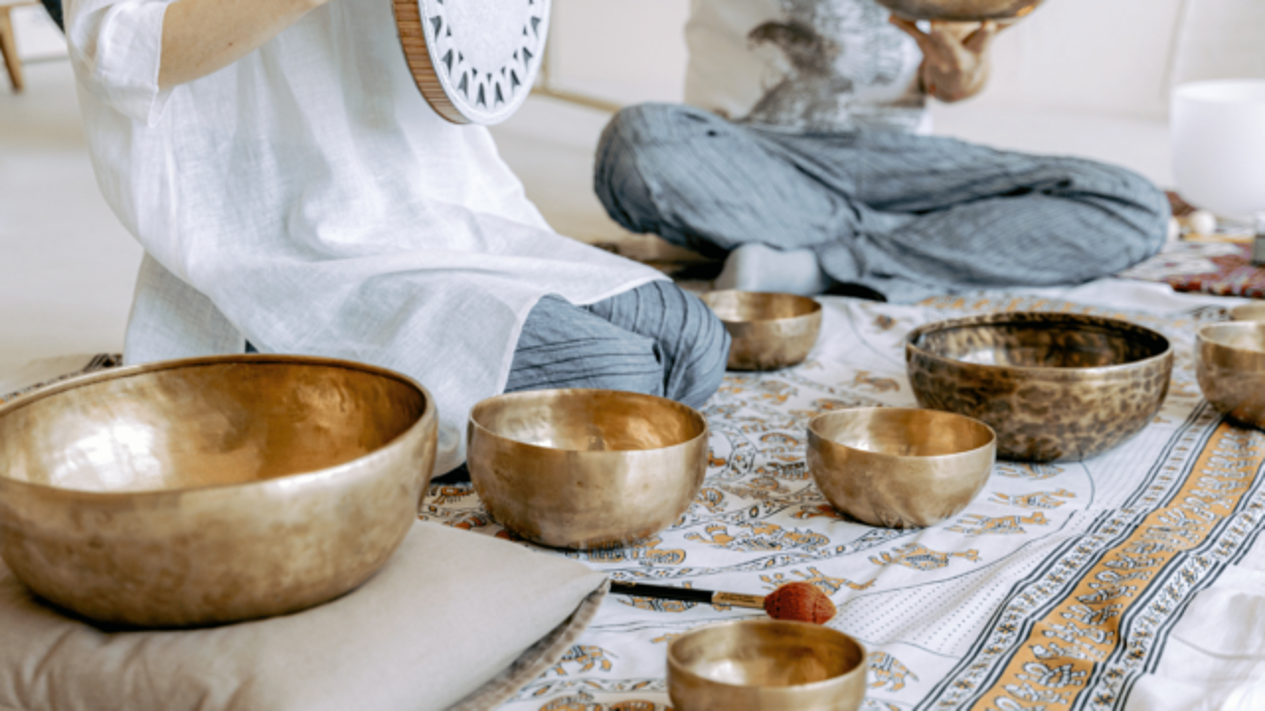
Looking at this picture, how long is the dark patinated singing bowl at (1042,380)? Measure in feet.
0.8
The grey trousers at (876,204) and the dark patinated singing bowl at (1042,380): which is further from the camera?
grey trousers
